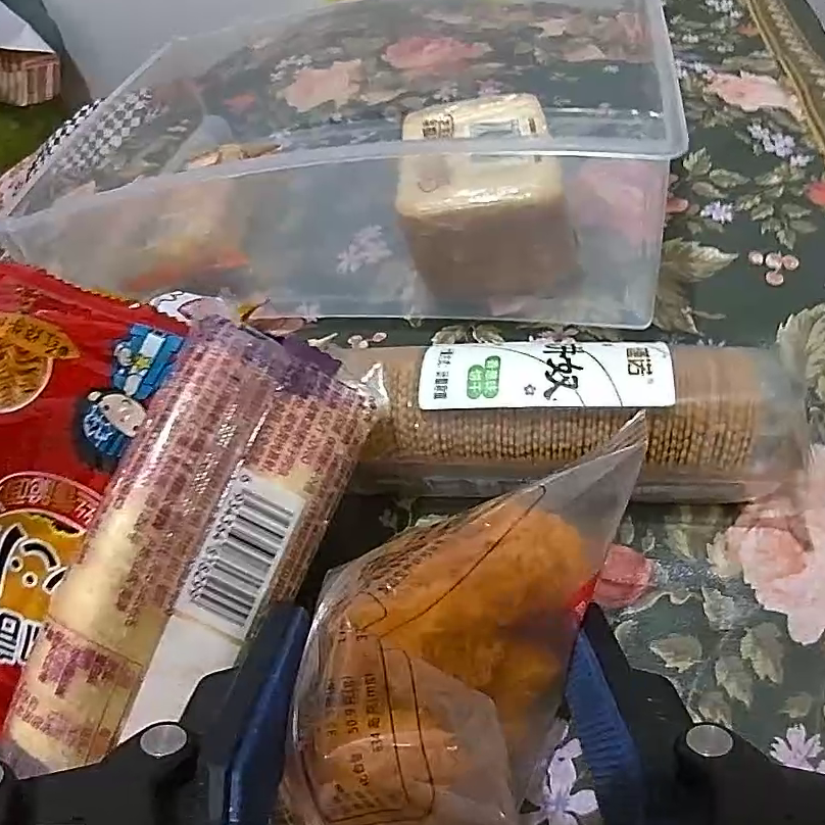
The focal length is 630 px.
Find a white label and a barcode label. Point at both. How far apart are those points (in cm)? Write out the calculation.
White label: pixel (536, 374), depth: about 14.1 cm
Barcode label: pixel (257, 516), depth: about 12.0 cm
Gap in the image plane: about 6.5 cm
Depth gap = 14.1 - 12.0 = 2.1 cm
Total distance = sqrt(gap in the image plane^2 + depth gap^2) = sqrt(6.5^2 + 2.1^2) = 6.8 cm
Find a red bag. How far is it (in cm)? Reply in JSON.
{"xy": [70, 364], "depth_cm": 12.7}
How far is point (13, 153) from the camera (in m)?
1.153
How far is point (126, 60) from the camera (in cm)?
123.1
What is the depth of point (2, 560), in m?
0.115
